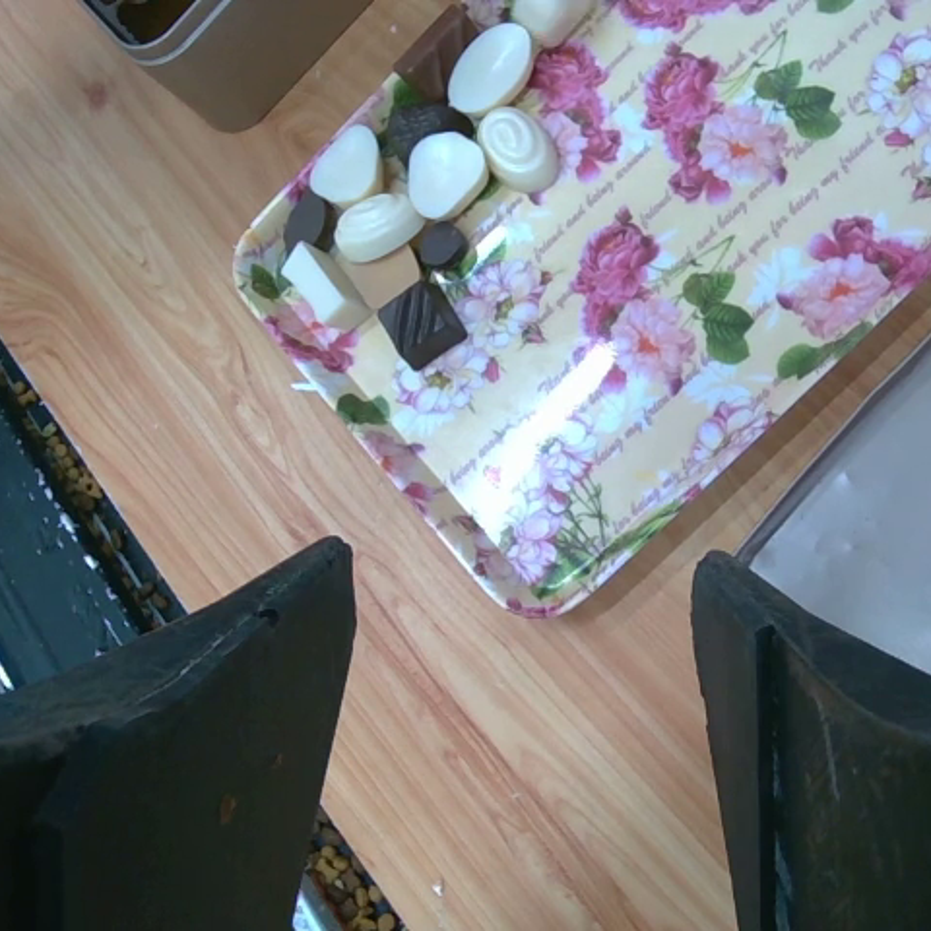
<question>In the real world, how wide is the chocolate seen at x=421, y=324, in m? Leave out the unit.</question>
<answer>0.026</answer>
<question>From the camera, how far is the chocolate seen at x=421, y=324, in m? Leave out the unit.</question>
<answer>0.320</answer>
